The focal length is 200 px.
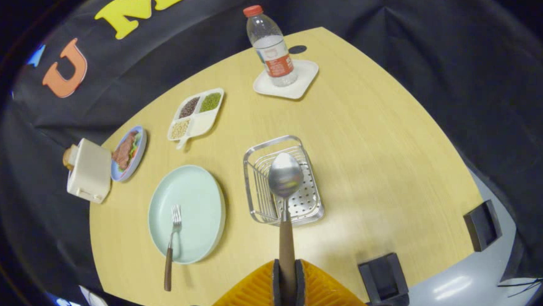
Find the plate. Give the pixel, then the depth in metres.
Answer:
(196, 194), 0.358 metres

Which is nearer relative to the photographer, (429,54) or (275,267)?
(275,267)

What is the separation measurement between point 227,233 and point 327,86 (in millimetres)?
379

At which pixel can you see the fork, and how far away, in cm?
[172,243], 30.6 cm

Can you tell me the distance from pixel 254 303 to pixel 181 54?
891 millimetres

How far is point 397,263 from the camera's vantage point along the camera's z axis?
6.78 inches

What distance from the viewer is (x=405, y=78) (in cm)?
74.2

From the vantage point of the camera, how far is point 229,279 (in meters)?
0.26

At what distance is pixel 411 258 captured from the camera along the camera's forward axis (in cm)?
18.3

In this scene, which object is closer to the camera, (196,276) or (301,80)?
(196,276)

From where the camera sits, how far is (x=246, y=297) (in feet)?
0.26

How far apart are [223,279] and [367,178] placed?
30.1cm

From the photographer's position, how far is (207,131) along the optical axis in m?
0.45

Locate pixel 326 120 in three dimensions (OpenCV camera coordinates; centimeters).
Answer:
(9.8, -7.0, 34.9)

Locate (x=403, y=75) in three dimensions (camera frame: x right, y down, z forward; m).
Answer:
(0.621, -0.464, 0.750)

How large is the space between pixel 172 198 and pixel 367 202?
373 mm

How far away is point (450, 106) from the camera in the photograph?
56.2 cm

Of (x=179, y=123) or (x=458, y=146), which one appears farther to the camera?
(x=458, y=146)

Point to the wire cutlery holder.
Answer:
(258, 185)

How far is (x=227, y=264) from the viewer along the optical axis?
10.78 inches

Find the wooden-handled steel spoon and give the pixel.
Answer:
[285, 194]
